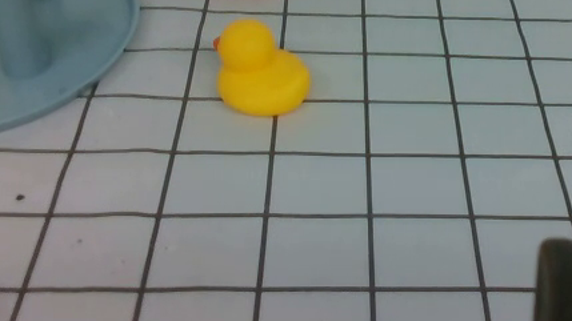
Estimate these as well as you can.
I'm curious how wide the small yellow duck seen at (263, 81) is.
The width of the small yellow duck seen at (263, 81) is 4.9 cm.
